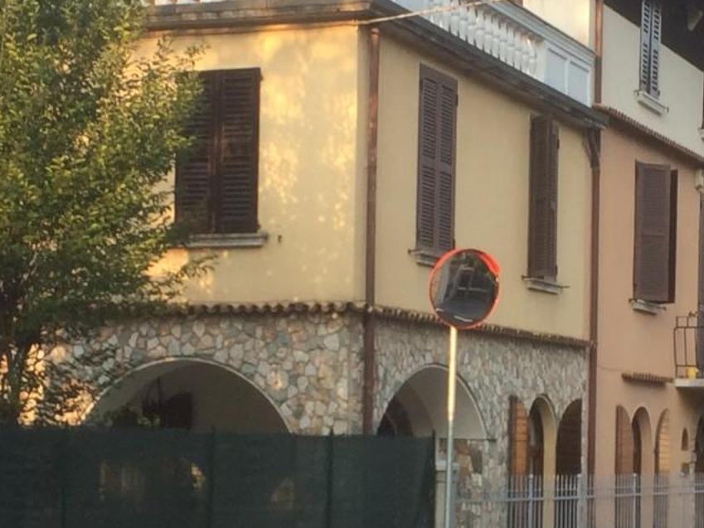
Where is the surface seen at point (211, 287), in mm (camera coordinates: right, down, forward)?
(-1456, 244, 19733)

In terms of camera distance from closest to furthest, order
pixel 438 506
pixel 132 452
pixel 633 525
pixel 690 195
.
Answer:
1. pixel 132 452
2. pixel 438 506
3. pixel 633 525
4. pixel 690 195

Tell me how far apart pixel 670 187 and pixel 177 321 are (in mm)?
9720

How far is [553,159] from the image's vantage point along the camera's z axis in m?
23.8

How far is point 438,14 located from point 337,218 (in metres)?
2.86

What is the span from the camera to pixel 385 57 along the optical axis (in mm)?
19636

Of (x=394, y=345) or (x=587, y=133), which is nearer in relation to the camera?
(x=394, y=345)

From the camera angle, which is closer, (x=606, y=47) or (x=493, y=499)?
(x=493, y=499)

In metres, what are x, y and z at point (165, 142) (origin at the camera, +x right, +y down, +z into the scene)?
(-1.50, -0.98, 15.42)

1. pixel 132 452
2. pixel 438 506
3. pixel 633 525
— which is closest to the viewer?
pixel 132 452

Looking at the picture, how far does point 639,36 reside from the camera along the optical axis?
2757 cm

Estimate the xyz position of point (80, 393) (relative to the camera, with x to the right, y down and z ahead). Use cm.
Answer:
(-240, 115, 1694)

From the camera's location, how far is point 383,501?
17723 mm

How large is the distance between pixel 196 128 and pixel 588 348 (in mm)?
7693

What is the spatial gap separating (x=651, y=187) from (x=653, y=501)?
5.55 metres

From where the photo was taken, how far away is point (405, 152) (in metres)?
20.2

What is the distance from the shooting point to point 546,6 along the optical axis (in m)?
26.3

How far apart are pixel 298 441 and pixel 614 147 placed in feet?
35.9

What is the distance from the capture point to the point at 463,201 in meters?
21.8

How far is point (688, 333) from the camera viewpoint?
29.4 m

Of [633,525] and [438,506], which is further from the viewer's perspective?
[633,525]

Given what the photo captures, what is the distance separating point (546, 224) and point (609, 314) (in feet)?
10.1

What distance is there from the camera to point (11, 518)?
44.9ft
